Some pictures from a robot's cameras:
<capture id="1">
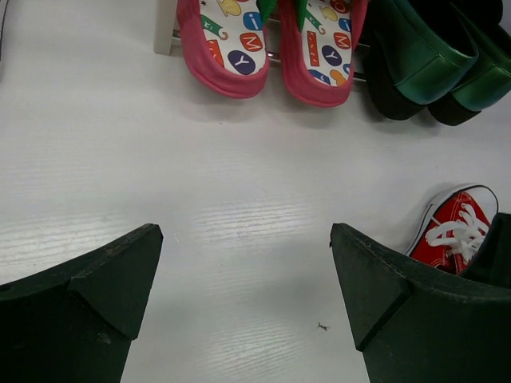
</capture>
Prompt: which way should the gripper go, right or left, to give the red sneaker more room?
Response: left

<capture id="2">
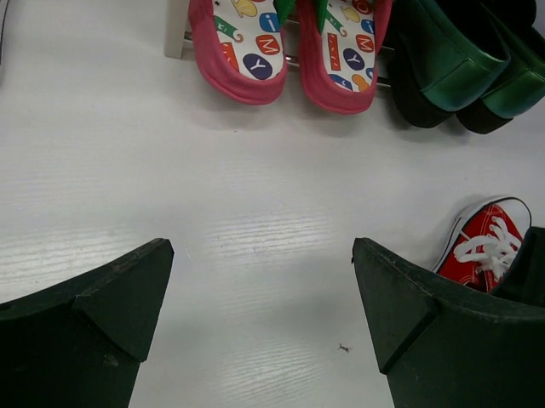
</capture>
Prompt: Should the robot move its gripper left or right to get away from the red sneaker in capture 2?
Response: left

